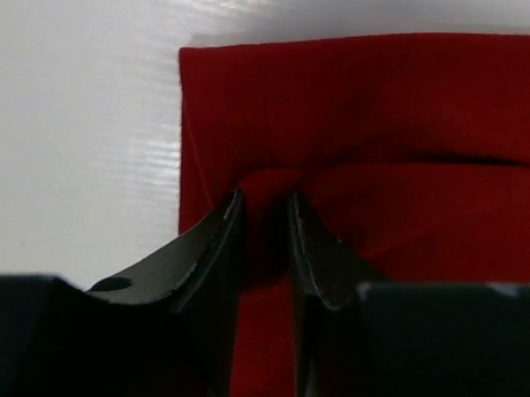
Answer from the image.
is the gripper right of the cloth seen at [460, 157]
no
